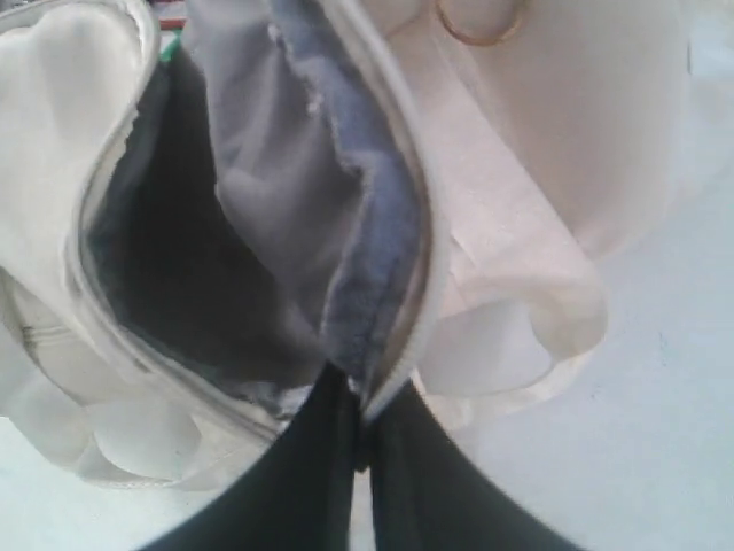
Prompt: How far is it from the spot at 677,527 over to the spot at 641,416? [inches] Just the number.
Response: 1.8

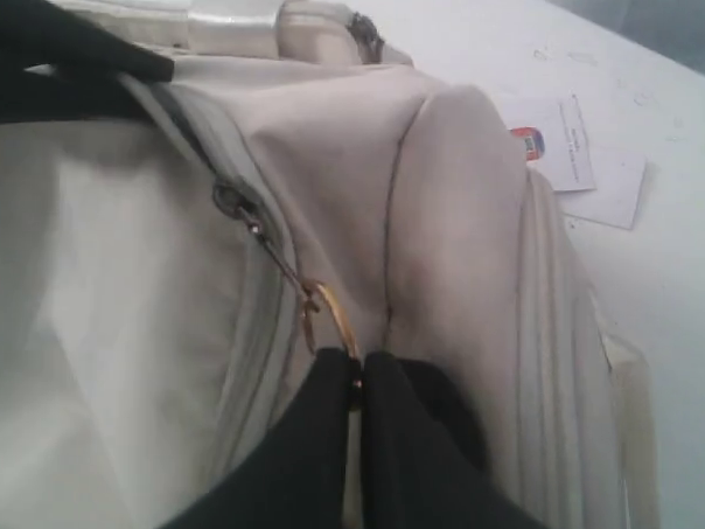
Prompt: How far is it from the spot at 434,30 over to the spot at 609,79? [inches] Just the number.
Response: 4.7

